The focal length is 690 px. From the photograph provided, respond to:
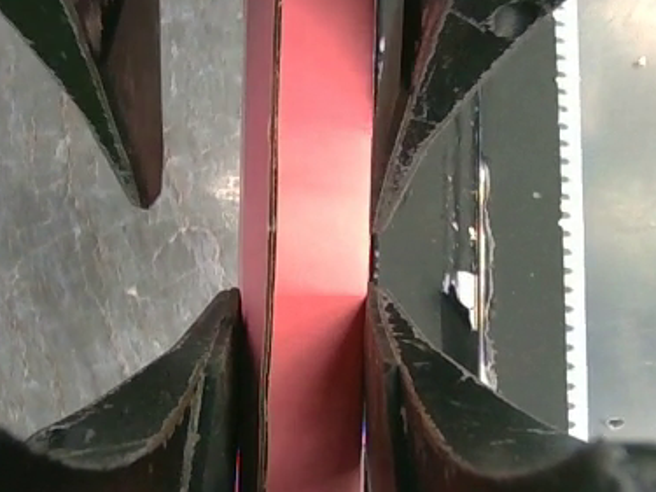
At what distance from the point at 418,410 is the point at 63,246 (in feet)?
0.966

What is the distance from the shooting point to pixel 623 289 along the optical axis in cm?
41.0

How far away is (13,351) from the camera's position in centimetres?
32.8

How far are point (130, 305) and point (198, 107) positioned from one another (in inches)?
4.32

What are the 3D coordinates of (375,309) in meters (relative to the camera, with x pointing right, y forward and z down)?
(0.008, 0.125, 0.011)

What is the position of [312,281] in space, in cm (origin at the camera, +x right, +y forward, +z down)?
(-0.3, 13.1, 0.7)

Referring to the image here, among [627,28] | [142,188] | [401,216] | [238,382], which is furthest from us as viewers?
[627,28]

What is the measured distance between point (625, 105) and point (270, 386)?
374 mm

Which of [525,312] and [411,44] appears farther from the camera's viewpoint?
[525,312]

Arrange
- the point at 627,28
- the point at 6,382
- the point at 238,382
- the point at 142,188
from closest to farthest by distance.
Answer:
1. the point at 238,382
2. the point at 142,188
3. the point at 6,382
4. the point at 627,28

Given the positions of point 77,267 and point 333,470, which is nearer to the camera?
point 333,470

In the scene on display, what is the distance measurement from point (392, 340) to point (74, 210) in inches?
10.75

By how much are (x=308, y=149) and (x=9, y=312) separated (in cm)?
25.4

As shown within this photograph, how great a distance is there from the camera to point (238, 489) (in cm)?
12.4

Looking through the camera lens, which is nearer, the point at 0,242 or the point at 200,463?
the point at 200,463

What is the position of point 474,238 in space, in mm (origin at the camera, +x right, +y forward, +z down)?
(83, 390, -4)

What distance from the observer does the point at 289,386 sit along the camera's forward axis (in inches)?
5.06

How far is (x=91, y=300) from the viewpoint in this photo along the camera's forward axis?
339 mm

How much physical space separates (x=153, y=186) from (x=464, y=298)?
0.250 metres

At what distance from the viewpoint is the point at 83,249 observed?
341 millimetres

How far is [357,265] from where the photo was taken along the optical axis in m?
0.133

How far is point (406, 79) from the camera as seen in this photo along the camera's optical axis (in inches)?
4.99

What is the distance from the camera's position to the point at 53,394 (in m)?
0.330
